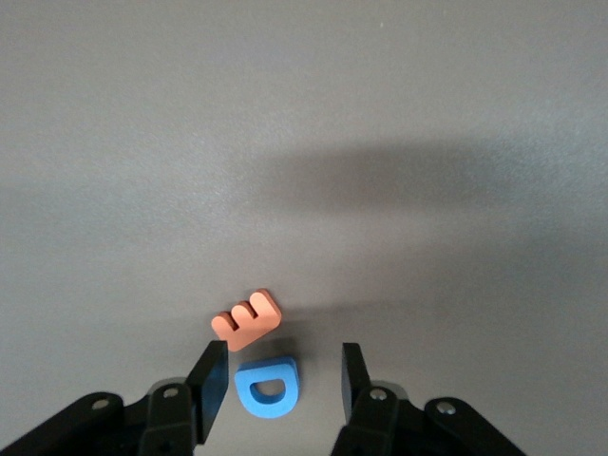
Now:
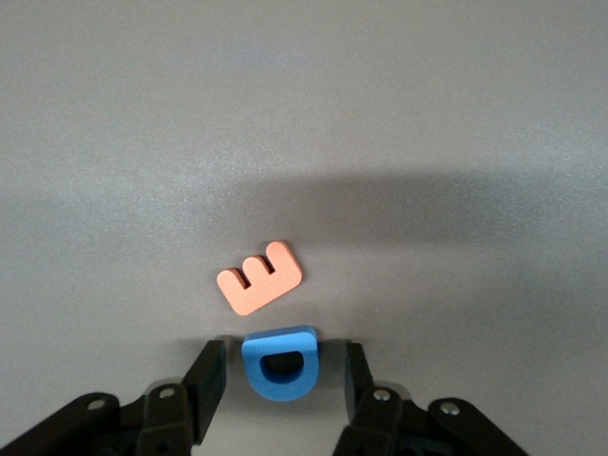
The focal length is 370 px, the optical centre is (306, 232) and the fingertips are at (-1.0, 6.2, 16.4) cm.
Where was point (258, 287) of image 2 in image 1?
[245, 329]
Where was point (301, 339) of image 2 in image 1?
[282, 369]
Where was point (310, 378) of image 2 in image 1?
[291, 399]
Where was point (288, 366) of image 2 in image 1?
[272, 390]
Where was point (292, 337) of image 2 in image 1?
[274, 368]
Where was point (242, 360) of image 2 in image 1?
[235, 386]
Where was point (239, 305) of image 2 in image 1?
[230, 343]
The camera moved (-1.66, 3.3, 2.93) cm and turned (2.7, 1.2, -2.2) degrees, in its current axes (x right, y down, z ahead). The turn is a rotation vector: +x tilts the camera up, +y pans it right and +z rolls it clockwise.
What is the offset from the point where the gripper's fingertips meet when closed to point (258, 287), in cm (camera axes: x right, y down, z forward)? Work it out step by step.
In image 1: (245, 329)
Lens distortion: small
Without the rotation = (245, 329) rotated by (-2.7, -1.2, 2.2) degrees = (232, 346)
Shift in y = 346 - 287 = 59 px
Pixels from centre = 346 - 232 = 114 px
Depth = (focal length * move down - pixels from centre * move ahead) / shift = (370 * 3.3 - 114 * 2.93) / 59 = (1221 - 334.02) / 59 = 886.98 / 59 = 15.0 cm
Right of the camera = (x - centre x) * depth / focal length = (258 - 306) * 15.0 / 370 = -1.9 cm
Down from the camera = (y - centre y) * depth / focal length = (287 - 232) * 15.0 / 370 = 2.2 cm
Offset = (right, down, depth) - fingertips = (-1.9, 2.2, 15.0) - (-1.0, 6.2, 16.4) = (-0.9, -4.0, -1.4) cm
Between the fingers? no
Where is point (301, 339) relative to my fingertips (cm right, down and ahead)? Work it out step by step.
In image 1: (282, 369)
Lens distortion: small
Without the rotation = (282, 369) rotated by (-2.7, -1.2, 2.2) degrees = (268, 388)
Shift in y = 388 - 339 = 49 px
Pixels from centre = 388 - 232 = 156 px
Depth = (focal length * move down - pixels from centre * move ahead) / shift = (370 * 3.3 - 156 * 2.93) / 49 = (1221 - 457.08) / 49 = 763.92 / 49 = 15.6 cm
Right of the camera = (x - centre x) * depth / focal length = (301 - 306) * 15.6 / 370 = -0.2 cm
Down from the camera = (y - centre y) * depth / focal length = (339 - 232) * 15.6 / 370 = 4.5 cm
Offset = (right, down, depth) - fingertips = (-0.2, 4.5, 15.6) - (-1.0, 6.2, 16.4) = (0.8, -1.7, -0.8) cm
Between the fingers? maybe
